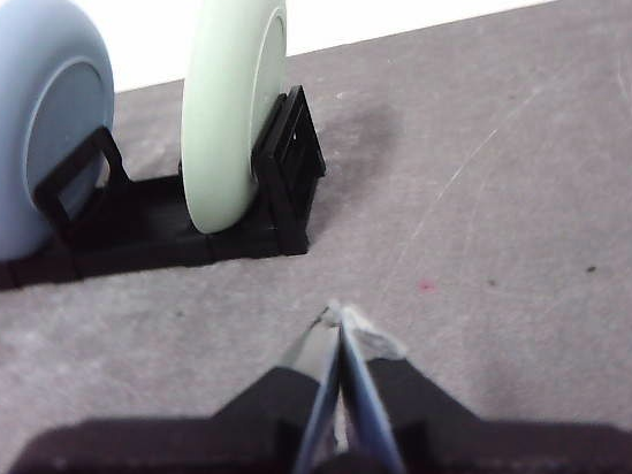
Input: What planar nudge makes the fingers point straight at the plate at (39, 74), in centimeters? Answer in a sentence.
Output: That's 19cm to the left and 4cm up.
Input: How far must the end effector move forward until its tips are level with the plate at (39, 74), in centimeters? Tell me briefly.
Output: Looks like 23cm.
